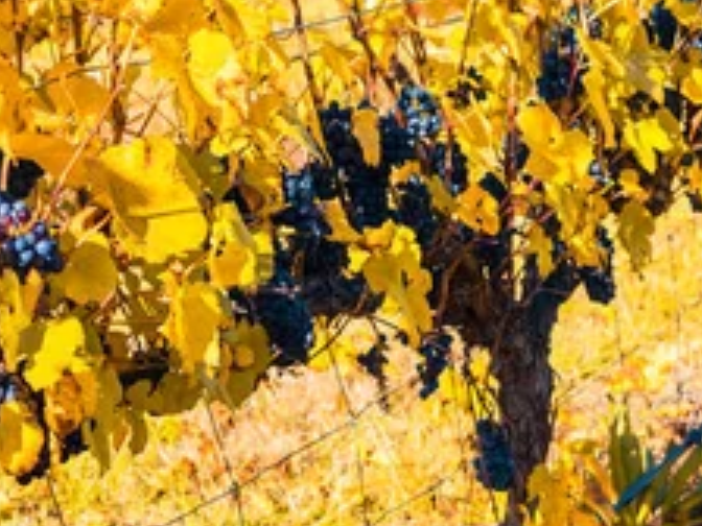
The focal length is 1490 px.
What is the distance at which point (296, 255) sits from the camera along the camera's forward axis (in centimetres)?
201

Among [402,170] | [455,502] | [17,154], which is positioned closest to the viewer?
[17,154]

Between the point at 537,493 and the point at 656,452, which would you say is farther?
the point at 656,452

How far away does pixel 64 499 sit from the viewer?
12.2ft

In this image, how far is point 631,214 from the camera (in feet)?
7.69

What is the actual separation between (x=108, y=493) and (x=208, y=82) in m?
2.57

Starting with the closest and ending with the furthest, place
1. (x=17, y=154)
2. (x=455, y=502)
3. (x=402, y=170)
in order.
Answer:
(x=17, y=154) < (x=402, y=170) < (x=455, y=502)

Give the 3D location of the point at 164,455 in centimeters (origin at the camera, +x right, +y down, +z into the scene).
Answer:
(-49, 50, 387)

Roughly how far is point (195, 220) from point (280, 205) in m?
0.48

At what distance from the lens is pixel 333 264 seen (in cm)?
205

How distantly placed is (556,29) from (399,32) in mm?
355

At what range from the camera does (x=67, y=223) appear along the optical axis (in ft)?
4.74

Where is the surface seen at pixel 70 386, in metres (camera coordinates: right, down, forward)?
(-0.28, 0.13, 1.50)

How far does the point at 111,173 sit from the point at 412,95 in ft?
3.02

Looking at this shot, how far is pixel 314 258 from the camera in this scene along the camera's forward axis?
2026 millimetres

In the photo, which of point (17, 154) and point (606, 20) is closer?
point (17, 154)

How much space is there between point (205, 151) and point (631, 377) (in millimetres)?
2764

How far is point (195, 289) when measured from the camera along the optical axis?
1422 mm

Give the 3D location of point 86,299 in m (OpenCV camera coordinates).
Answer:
(-0.24, 0.03, 1.39)

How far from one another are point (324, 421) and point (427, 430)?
0.35 m

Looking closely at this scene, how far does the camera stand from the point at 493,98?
7.39 ft

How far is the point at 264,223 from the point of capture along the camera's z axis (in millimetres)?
1799

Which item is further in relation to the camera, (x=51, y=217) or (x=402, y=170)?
(x=402, y=170)
